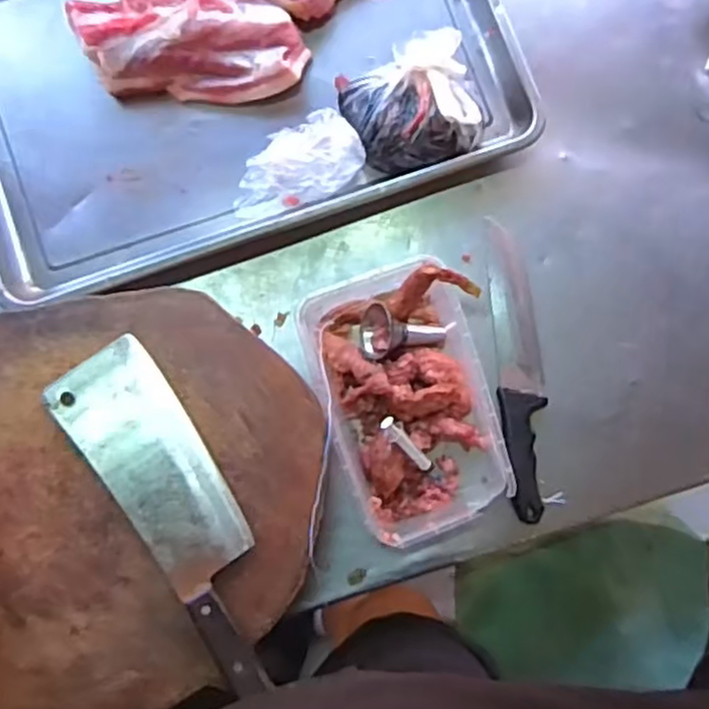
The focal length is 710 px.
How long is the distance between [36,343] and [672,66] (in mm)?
722

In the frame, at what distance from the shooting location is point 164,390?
65.5cm

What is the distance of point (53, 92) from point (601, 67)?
1.929ft

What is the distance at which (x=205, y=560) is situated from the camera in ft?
2.08

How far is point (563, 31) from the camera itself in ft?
2.48

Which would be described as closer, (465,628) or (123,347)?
(123,347)

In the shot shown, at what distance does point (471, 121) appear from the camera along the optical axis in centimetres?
70.1

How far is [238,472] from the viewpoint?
0.65 metres

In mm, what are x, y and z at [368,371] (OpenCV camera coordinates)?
(15, 16, 709)

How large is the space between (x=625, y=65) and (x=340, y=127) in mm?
325

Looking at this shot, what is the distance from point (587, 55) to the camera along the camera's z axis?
0.74m

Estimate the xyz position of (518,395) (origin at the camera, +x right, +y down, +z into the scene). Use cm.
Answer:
(17.5, 4.3, 74.7)

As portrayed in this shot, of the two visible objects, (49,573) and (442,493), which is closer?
(49,573)

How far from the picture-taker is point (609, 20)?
2.451ft

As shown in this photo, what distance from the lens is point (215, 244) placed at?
0.74 m

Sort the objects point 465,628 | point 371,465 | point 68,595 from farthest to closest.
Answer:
point 465,628, point 371,465, point 68,595

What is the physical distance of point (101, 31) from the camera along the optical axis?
0.70 meters

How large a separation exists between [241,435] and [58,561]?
185mm

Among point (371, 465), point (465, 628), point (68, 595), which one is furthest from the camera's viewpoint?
point (465, 628)

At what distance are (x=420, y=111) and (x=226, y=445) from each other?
377mm

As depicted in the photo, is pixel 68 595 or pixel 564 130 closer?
pixel 68 595

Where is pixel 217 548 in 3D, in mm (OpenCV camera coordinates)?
(-117, 167, 635)

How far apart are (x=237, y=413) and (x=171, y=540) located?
121 millimetres
